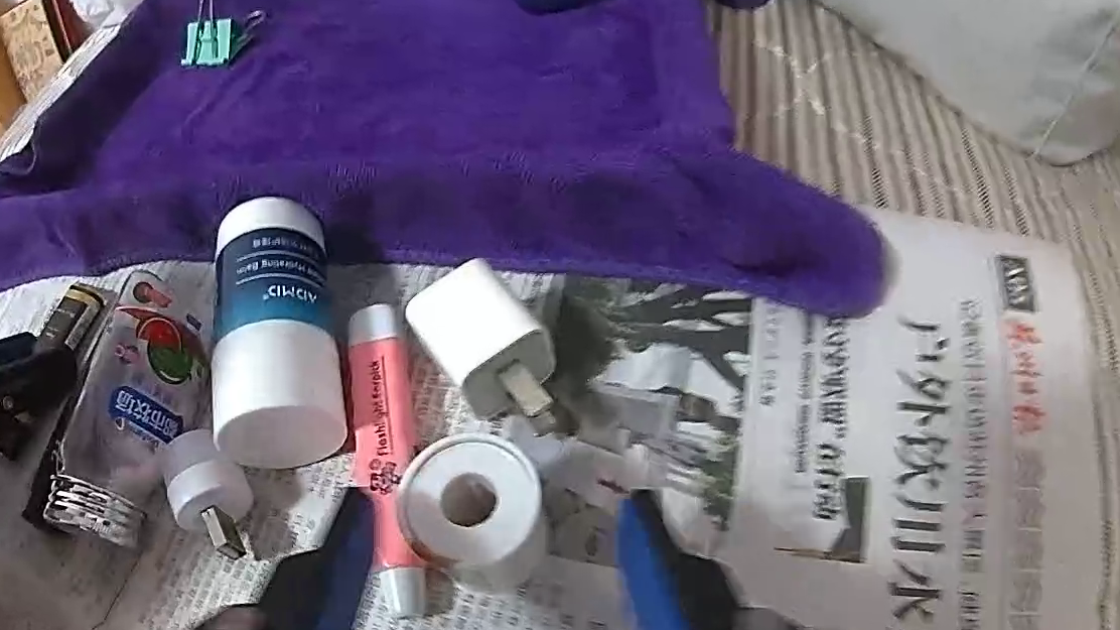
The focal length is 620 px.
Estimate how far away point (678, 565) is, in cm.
8.6
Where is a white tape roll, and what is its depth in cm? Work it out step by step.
Location: (471, 495)
Endpoints: (398, 513), (542, 513)
Span in the image = 542 - 398 = 144 px
Physical span: about 2.9 cm
Depth = focal length * physical span / span in the image = 620 * 2.9 / 144 = 12.5 cm
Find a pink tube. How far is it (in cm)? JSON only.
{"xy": [376, 349], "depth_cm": 17.0}
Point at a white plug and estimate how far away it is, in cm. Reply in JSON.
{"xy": [208, 490], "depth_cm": 14.4}
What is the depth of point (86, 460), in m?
0.145
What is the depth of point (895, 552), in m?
0.123
